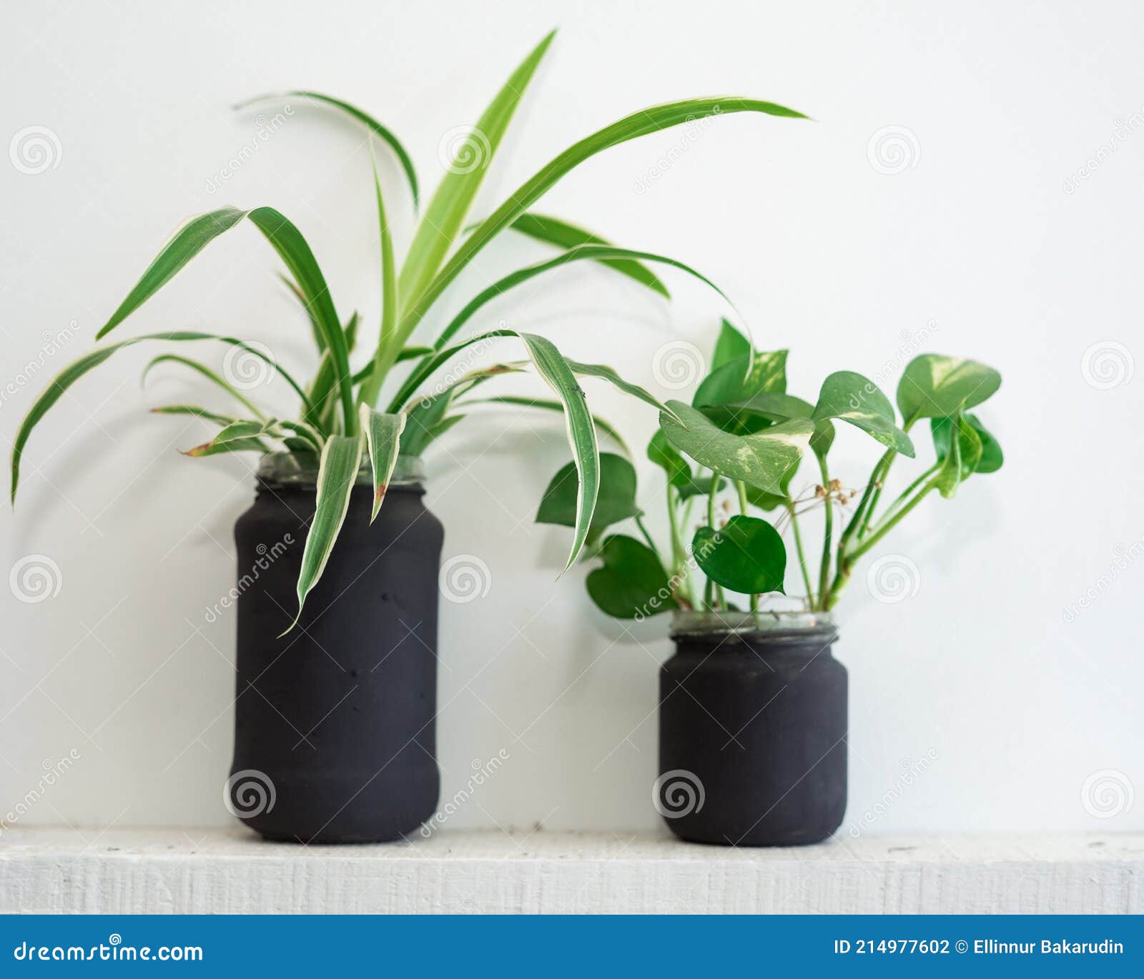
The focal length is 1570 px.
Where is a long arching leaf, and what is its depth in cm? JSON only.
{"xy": [566, 165], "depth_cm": 59.2}
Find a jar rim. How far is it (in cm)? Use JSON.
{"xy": [751, 622], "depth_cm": 61.0}
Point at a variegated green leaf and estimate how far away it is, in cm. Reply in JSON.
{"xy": [560, 263], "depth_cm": 61.6}
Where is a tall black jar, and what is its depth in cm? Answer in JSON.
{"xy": [334, 662], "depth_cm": 59.2}
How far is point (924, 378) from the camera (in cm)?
61.8
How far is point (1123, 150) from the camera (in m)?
0.70
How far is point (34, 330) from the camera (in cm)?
68.1
